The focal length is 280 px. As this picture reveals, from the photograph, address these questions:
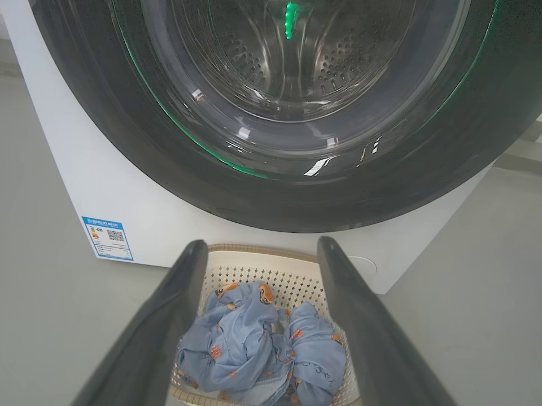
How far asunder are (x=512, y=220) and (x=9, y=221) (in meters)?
1.361

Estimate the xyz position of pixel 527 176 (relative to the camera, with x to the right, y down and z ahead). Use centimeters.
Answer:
(106.4, -10.8, 112.7)

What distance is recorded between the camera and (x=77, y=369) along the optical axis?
40.3 cm

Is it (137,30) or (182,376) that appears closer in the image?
(137,30)

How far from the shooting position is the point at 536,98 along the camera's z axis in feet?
0.792

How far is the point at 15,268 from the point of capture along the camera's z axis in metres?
0.498

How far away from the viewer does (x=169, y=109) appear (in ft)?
1.020

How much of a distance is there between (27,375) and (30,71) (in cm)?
41.5

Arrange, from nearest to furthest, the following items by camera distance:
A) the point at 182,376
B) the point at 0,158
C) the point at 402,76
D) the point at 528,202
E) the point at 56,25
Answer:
the point at 56,25 < the point at 402,76 < the point at 182,376 < the point at 0,158 < the point at 528,202

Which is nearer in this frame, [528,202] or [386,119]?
[386,119]

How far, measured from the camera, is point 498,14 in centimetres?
22.3

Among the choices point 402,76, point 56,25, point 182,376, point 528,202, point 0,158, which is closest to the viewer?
point 56,25

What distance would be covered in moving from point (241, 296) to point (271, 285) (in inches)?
2.73

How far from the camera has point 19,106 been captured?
0.900 meters

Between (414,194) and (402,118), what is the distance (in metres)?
0.089

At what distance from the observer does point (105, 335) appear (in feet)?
1.460

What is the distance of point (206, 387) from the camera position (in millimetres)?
372

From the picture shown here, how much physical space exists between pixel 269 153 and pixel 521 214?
1.008 meters

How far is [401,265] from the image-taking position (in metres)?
0.501

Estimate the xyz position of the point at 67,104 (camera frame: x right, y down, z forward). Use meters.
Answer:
(-0.240, -0.117, 0.319)

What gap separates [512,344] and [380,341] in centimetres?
70.9

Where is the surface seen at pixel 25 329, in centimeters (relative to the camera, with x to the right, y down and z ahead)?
(-39.1, 20.2, 43.0)

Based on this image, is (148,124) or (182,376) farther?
(182,376)
